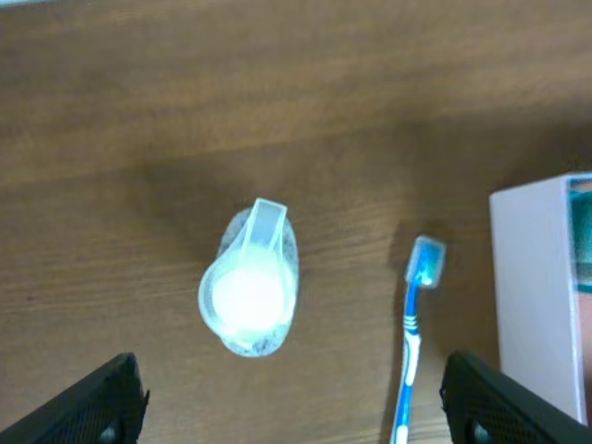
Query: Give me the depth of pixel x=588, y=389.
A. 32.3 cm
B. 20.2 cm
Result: A. 32.3 cm
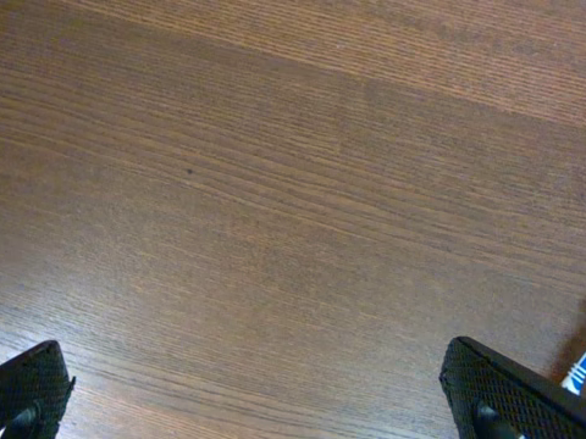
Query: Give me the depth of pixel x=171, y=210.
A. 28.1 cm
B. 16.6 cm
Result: A. 28.1 cm
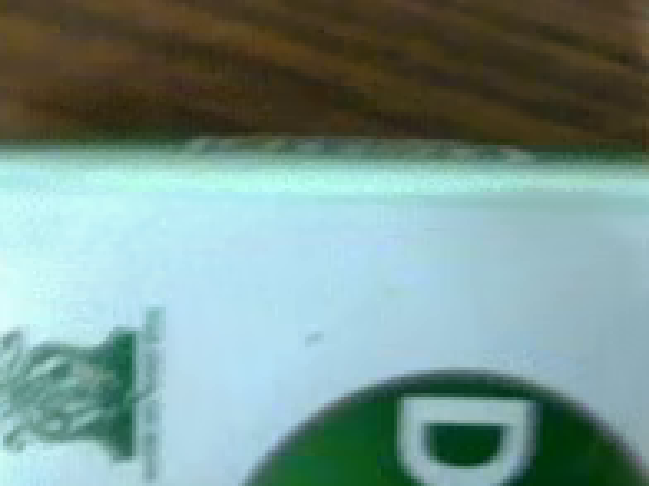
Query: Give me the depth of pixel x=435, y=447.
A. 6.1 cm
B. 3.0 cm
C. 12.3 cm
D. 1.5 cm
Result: A. 6.1 cm
